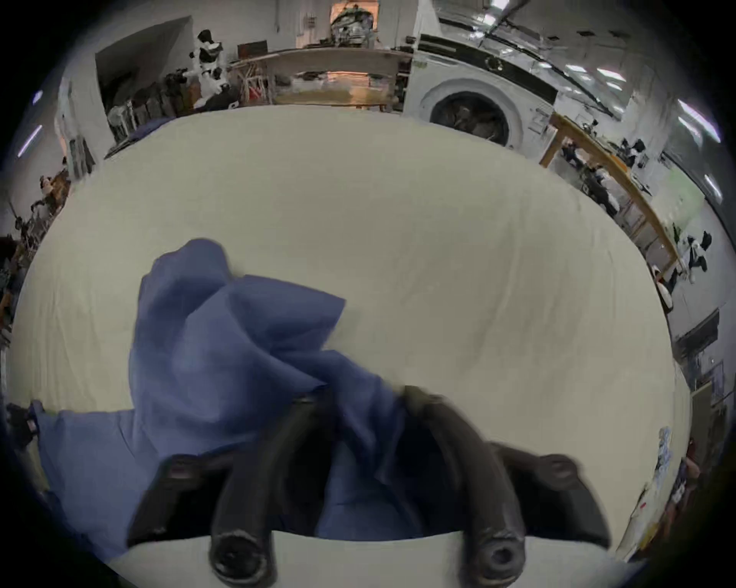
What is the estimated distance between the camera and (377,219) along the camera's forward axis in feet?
0.580

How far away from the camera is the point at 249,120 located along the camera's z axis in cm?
31.0

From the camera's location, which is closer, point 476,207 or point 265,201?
point 265,201

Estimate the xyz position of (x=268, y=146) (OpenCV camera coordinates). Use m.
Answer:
(-0.137, -0.203, 0.235)

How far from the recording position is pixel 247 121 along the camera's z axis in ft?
1.006

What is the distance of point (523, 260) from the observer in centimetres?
17.6

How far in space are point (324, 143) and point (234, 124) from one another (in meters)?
0.267

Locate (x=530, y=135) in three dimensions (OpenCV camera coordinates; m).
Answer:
(0.673, -0.656, 0.570)

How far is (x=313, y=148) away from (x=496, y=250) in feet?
0.806

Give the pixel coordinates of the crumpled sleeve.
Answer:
(208, 302)

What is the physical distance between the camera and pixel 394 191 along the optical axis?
0.196m

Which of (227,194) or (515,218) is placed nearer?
(227,194)

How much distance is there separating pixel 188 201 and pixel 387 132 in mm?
302

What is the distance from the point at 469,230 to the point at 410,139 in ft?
0.679

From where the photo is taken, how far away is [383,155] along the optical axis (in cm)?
23.4

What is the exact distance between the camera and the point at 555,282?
0.551ft

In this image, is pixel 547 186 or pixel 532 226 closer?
pixel 532 226

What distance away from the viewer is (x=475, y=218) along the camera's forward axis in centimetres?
19.2
